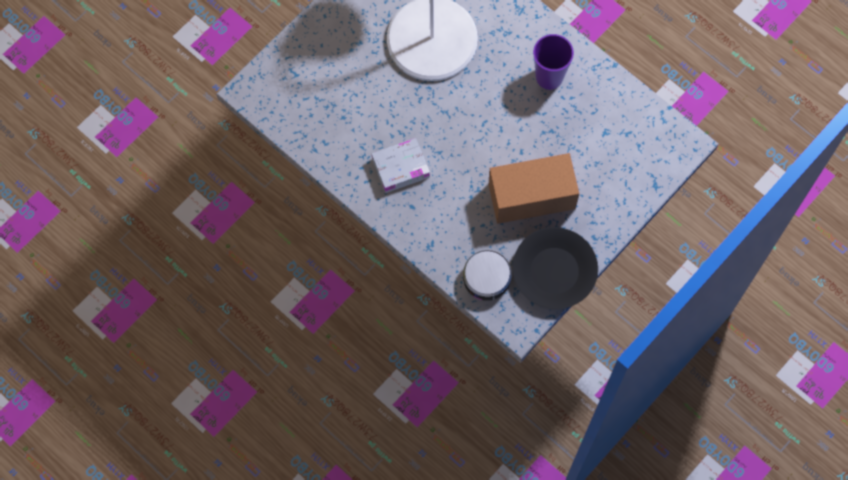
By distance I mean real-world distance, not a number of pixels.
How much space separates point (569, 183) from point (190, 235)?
1139 mm

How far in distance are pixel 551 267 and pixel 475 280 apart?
0.469 ft

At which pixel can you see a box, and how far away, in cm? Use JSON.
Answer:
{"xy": [400, 165], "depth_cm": 288.2}

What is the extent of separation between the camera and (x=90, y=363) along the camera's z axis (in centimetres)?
354.2

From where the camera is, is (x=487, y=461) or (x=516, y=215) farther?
(x=487, y=461)

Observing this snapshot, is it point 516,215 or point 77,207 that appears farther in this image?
point 77,207

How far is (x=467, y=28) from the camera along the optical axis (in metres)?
2.977

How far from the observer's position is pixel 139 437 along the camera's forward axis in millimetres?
3488

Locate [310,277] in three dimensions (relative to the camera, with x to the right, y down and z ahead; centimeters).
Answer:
(-25.4, 8.4, 360.0)

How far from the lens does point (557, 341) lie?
354.9 cm

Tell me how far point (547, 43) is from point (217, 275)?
42.38 inches

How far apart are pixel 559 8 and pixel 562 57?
0.910 metres

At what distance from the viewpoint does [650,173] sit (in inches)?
114.29

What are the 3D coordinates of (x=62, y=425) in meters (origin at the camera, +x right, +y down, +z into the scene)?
(-0.787, 0.404, 3.498)

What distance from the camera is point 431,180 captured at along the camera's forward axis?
290.2cm

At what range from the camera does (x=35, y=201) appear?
3663 mm

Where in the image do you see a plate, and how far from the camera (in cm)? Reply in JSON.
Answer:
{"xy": [555, 268], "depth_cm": 284.3}

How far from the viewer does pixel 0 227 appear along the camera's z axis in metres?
3.644

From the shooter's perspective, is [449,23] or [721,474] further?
[721,474]
